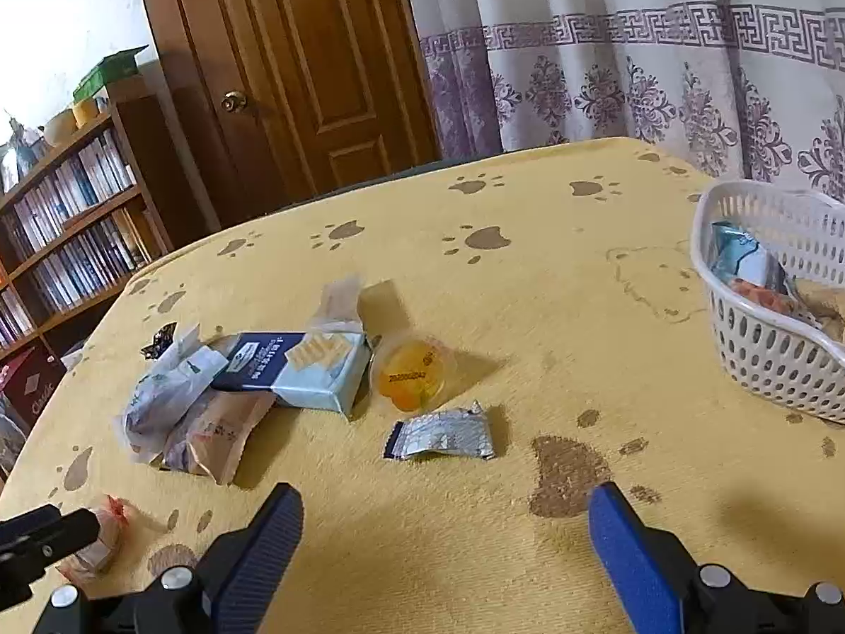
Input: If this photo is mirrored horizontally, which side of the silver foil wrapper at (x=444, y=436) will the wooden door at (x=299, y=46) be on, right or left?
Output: right
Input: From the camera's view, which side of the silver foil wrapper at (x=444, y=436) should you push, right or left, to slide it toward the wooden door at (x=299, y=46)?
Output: right
